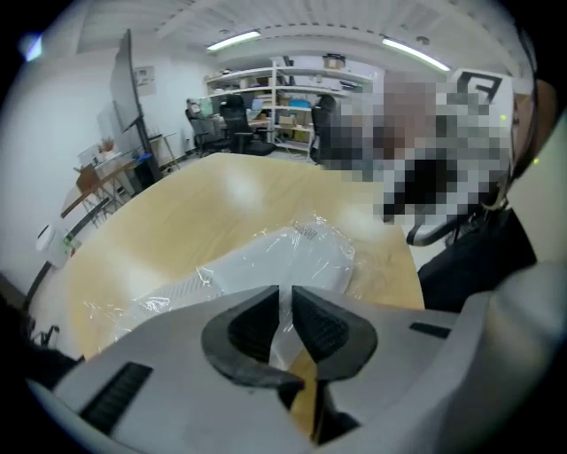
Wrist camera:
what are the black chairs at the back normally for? Sitting at a desk.
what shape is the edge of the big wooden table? The table has a rounded, curved edge.
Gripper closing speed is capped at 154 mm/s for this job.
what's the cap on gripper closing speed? The gripper closing speed is capped at 154 mm/s.
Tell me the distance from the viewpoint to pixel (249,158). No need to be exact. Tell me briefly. 421 mm from the camera.
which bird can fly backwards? Hummingbird
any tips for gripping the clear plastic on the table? Pinch a loose fold gently, avoid tearing it.
